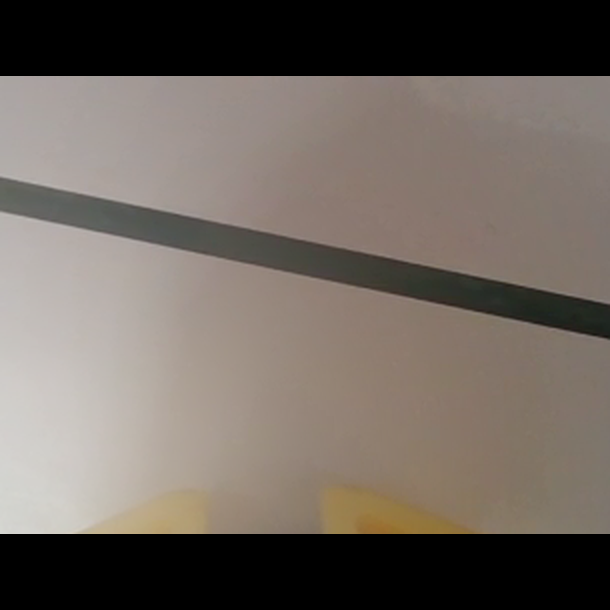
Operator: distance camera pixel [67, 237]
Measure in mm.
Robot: 91 mm
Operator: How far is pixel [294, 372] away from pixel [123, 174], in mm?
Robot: 31 mm
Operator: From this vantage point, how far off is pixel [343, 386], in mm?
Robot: 95 mm
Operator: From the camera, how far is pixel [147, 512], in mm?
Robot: 84 mm
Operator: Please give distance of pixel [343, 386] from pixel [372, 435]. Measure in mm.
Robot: 7 mm
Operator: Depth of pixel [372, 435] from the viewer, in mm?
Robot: 96 mm
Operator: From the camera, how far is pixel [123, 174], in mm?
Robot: 89 mm
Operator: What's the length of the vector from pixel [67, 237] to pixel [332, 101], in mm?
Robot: 35 mm
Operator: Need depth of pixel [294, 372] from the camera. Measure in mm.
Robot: 95 mm
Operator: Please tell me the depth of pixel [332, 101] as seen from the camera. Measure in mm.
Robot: 88 mm
